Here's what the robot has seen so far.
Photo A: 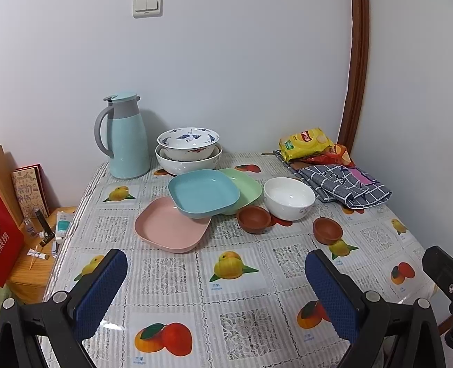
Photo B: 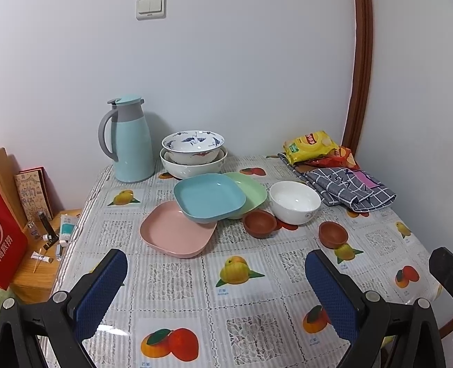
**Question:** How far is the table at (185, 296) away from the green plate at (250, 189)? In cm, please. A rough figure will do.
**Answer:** 32 cm

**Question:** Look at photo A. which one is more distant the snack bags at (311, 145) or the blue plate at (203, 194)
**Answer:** the snack bags

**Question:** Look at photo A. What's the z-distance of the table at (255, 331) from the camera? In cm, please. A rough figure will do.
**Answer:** 25 cm

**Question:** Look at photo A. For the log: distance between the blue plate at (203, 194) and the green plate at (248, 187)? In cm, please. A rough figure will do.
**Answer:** 12 cm

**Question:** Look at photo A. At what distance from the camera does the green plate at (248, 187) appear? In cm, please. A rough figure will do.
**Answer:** 53 cm

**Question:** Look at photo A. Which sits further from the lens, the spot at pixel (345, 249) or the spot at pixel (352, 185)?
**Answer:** the spot at pixel (352, 185)

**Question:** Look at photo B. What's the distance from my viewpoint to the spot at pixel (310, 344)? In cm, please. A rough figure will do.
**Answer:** 23 cm

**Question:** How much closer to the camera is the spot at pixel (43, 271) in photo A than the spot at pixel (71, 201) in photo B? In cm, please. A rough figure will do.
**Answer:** 27 cm

